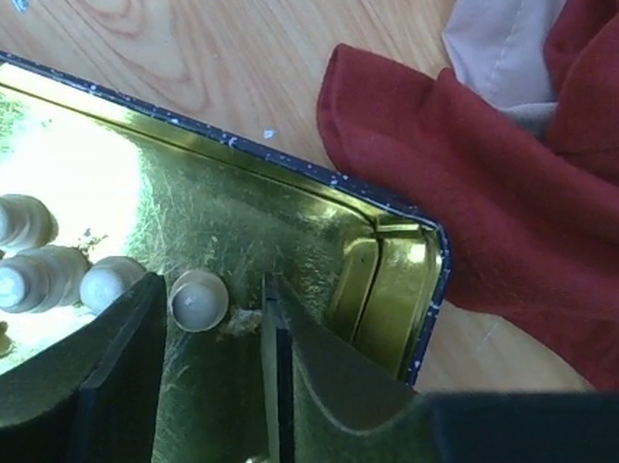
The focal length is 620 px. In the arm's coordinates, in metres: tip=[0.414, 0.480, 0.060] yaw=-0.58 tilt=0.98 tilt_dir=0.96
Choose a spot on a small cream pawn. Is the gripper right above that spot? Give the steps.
Small cream pawn: at (197, 296)
Where the gripper would land: (212, 286)
Error right in the picture ≈ -0.003 m
Error up in the picture ≈ -0.002 m
Picture right, in the arm's axes = (cos(yaw), sin(yaw)) = (cos(-0.58), sin(-0.58)) = (0.836, -0.548)
Picture up, in the arm's axes = (-sin(yaw), cos(yaw)) = (0.548, 0.836)
Move = error right × picture right + error up × picture up = -0.003 × (0.836, -0.548) + (-0.002) × (0.548, 0.836) = (-0.004, 0.000) m
Goal = tip + move = (0.414, 0.480) + (-0.004, 0.000) = (0.410, 0.480) m
Length of the move = √((-0.004)² + 0.000²) = 0.004 m
Lined up (within 0.02 m)? 0.004 < 0.02, so yes
